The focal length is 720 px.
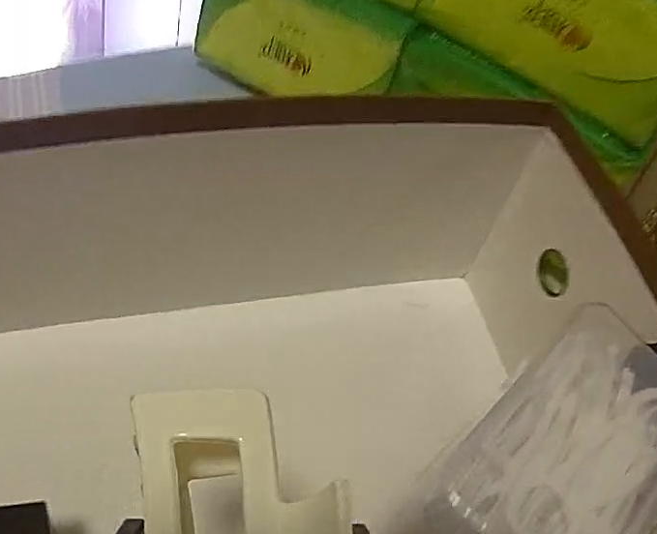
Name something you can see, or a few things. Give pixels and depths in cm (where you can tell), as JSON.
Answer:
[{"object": "cream hair clip", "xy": [229, 519]}, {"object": "box", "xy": [99, 227], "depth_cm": 25.2}]

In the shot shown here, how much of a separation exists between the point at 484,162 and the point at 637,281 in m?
0.079

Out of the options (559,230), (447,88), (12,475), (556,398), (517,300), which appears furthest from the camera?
(447,88)

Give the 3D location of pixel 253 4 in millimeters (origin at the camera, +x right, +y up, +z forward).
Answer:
(-38, 147, 383)

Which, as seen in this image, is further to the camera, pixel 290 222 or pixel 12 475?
pixel 290 222

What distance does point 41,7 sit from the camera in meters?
1.113

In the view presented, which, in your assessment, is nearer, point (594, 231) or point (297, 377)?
point (594, 231)

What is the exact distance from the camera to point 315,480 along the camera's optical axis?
0.895 feet

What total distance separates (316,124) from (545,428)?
12.9 cm

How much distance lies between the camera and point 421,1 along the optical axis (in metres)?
0.338

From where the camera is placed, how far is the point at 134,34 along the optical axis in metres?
1.130

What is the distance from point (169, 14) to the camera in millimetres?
1025

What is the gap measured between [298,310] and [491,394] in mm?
95

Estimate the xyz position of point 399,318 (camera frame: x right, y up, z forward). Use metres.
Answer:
(0.032, -0.023, 0.332)

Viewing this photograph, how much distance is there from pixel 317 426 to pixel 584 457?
142mm

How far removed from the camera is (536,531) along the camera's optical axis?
15.5 cm

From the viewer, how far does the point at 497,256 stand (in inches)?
12.85

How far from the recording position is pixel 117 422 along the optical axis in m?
0.269
